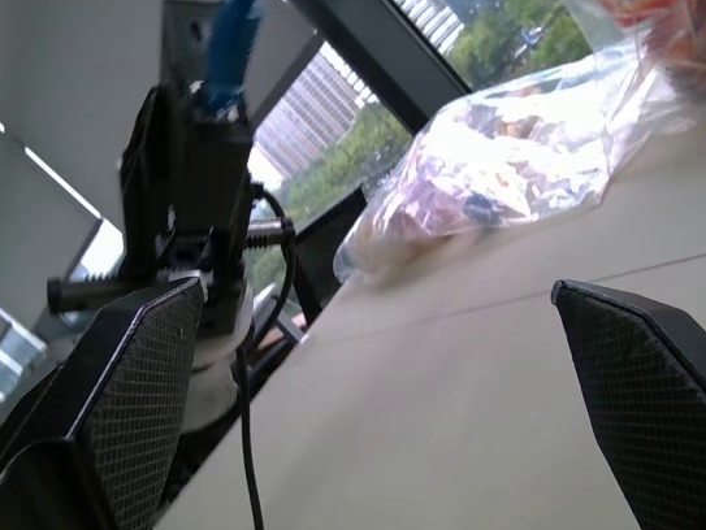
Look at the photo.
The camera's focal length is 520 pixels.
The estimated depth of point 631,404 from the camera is 8 cm.
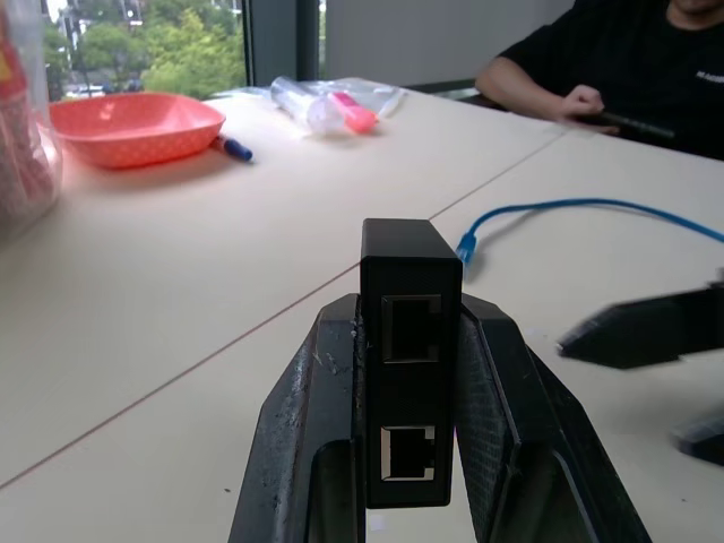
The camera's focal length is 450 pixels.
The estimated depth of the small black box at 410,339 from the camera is 8 cm.
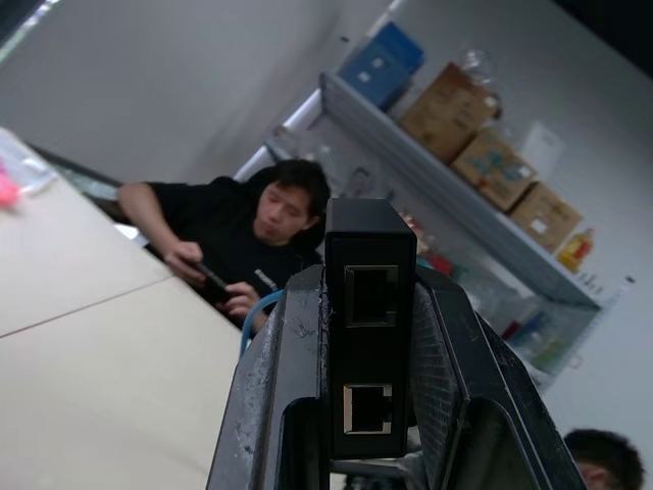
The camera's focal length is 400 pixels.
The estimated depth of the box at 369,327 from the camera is 9 cm.
